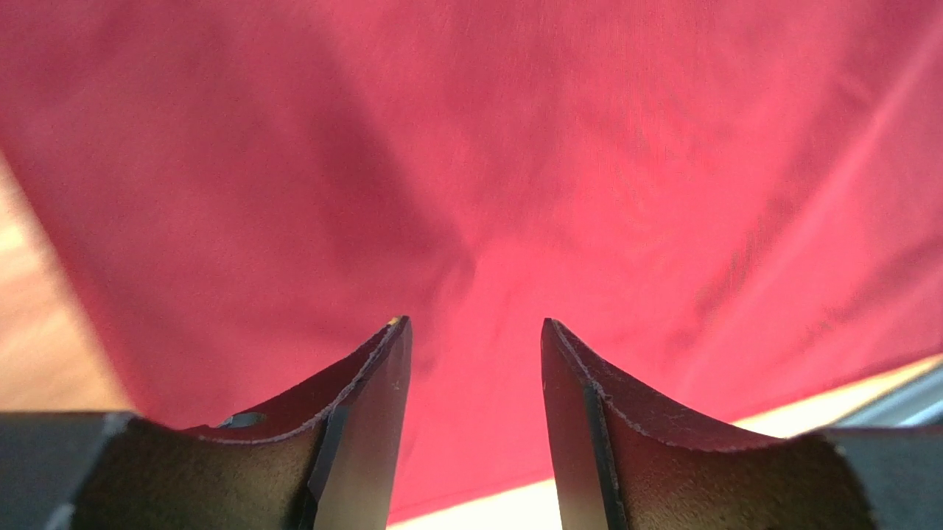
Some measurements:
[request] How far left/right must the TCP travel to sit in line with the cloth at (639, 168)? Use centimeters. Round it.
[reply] Right: 6cm.
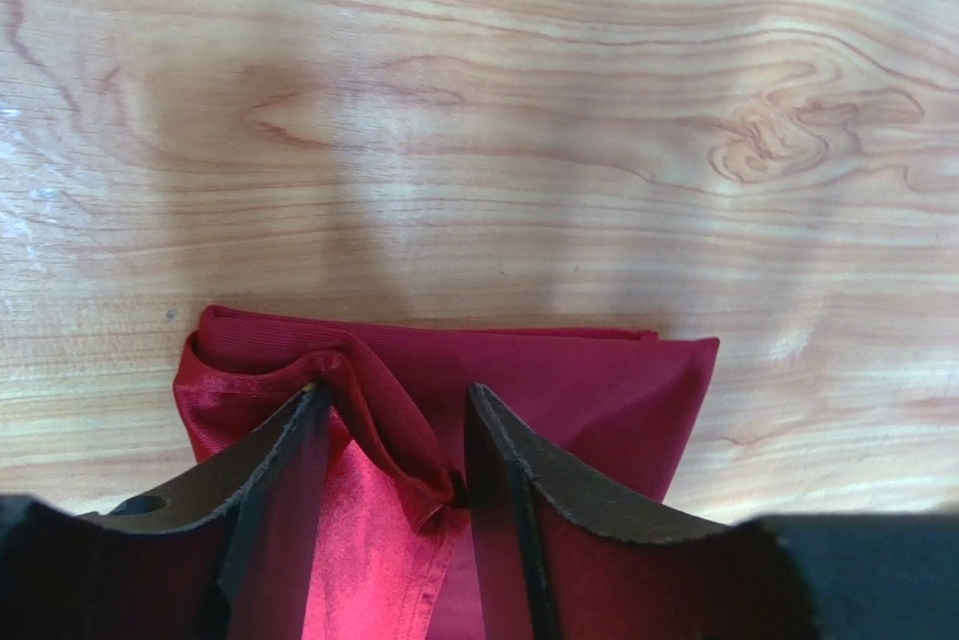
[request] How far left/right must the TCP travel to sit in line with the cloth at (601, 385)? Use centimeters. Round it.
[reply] Right: 7cm.
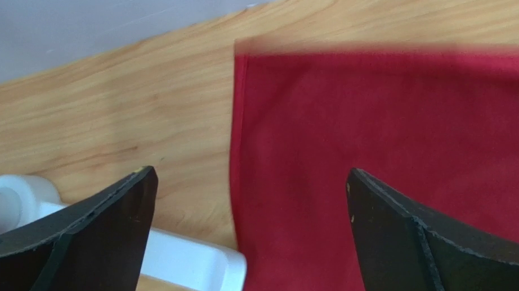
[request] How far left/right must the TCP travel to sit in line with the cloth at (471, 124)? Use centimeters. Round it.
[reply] Right: 15cm.
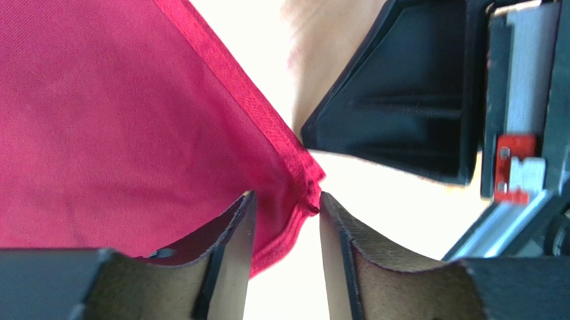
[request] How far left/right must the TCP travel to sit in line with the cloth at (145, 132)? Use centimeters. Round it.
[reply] Left: 7cm.
